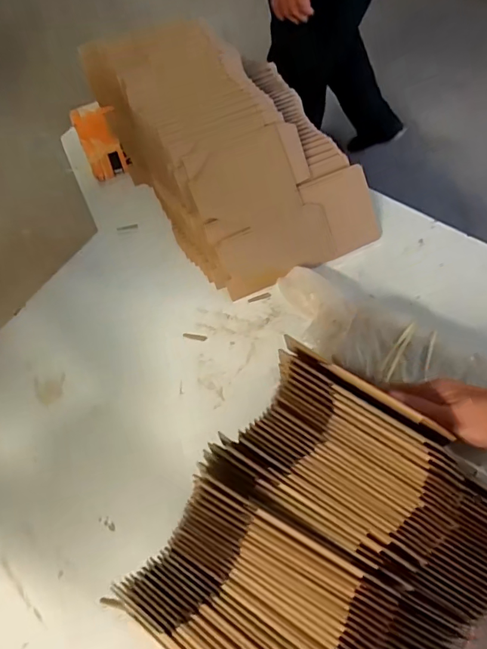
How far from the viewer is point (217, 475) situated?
0.365 metres

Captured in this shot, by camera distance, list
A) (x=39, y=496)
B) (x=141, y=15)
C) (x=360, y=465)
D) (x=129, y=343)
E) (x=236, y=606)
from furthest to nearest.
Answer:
(x=141, y=15)
(x=129, y=343)
(x=39, y=496)
(x=360, y=465)
(x=236, y=606)

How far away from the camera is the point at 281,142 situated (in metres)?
0.641

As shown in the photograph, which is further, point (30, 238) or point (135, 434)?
point (30, 238)

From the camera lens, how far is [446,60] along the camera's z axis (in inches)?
65.92

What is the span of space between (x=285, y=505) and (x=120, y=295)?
16.69 inches

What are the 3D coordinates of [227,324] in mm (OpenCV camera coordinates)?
(-22, 0, 658)

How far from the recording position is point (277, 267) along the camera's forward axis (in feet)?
2.233

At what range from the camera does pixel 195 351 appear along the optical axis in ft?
2.104

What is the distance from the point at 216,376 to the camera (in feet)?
2.065

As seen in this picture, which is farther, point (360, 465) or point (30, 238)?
point (30, 238)

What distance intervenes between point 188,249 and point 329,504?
449 mm

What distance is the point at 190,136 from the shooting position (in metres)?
0.611

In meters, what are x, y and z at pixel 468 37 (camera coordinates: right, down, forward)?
(0.770, -0.982, 1.628)

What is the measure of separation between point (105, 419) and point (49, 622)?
0.735 ft

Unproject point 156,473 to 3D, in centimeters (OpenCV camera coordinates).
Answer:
(-10.6, 18.2, 58.3)

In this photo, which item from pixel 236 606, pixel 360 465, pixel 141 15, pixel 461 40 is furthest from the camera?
pixel 141 15

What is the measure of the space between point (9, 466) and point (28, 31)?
1.985 meters

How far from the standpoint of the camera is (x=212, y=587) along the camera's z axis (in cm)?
33.7

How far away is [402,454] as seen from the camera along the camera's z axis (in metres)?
0.379

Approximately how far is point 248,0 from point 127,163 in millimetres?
1429

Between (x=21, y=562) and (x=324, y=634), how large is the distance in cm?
37.9
